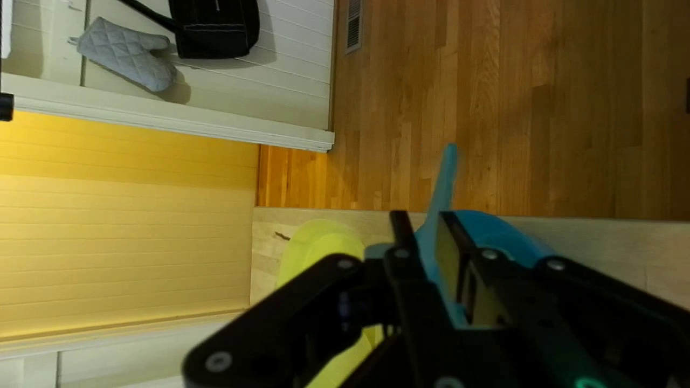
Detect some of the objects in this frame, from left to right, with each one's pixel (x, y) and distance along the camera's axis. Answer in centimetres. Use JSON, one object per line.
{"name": "gray oven mitt", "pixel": [122, 50], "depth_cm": 153.5}
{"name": "black bag", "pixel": [202, 29], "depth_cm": 168.8}

